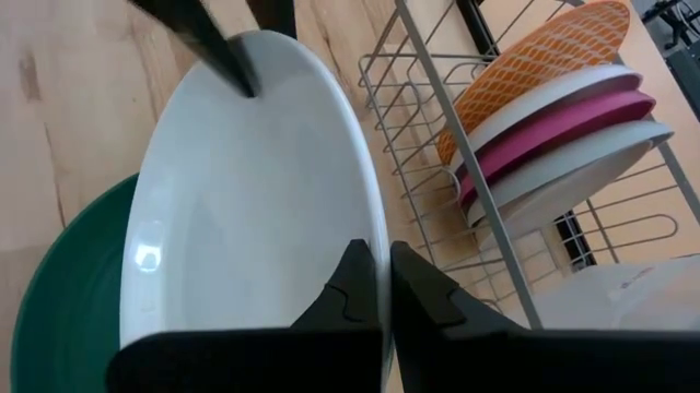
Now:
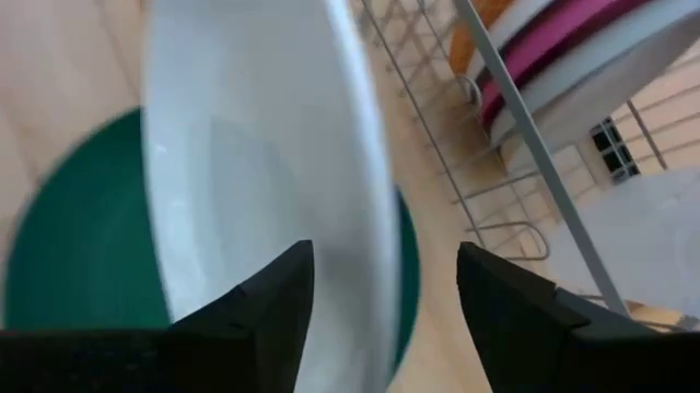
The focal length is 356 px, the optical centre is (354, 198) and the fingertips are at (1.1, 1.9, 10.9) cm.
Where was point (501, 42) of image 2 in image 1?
[479, 146]
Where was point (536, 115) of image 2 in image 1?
[504, 208]
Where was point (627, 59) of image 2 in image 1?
[587, 170]
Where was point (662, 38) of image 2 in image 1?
[616, 157]
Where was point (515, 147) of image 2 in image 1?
[487, 234]
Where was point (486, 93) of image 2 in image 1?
[463, 184]
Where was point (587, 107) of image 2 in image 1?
[550, 204]
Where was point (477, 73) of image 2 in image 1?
[457, 167]
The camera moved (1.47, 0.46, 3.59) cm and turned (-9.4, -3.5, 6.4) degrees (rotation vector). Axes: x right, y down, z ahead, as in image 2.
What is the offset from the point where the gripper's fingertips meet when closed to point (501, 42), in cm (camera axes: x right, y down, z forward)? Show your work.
Same point in image 1: (479, 146)
Lens distortion: small, but the shift is too small to rely on once the turn is undone
Estimated depth ≈ 25.2 cm
Right of the camera ≈ 10.5 cm
Down from the camera ≈ -11.2 cm
From the fingertips = (right, down, depth) − fingertips = (10.5, -11.2, 25.2) − (1.1, 1.9, 10.9) = (9.4, -13.1, 14.3) cm
Between the fingers? no
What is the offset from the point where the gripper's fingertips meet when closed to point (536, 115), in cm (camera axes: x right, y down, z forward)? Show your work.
Same point in image 1: (504, 208)
Lens distortion: small, but the shift is too small to rely on once the turn is undone
Estimated depth ≈ 24.8 cm
Right of the camera ≈ 12.8 cm
Down from the camera ≈ -5.9 cm
From the fingertips = (right, down, depth) − fingertips = (12.8, -5.9, 24.8) − (1.1, 1.9, 10.9) = (11.7, -7.8, 13.9) cm
Between the fingers? no
